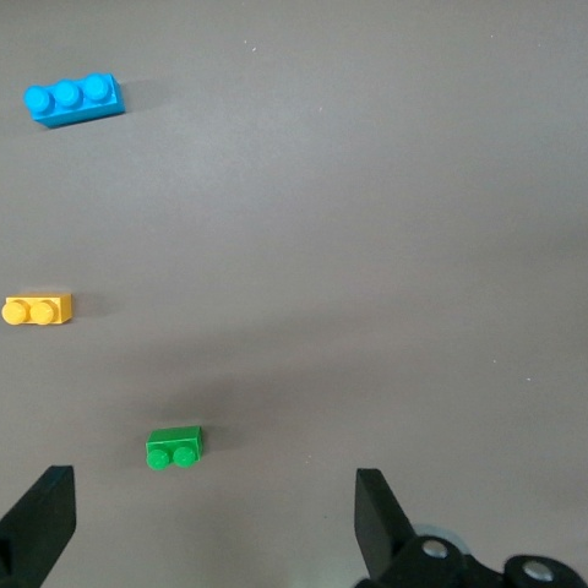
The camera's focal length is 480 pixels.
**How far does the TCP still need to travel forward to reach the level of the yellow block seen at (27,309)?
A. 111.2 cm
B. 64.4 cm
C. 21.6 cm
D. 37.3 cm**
D

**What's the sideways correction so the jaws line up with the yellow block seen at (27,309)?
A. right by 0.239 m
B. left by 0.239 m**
B

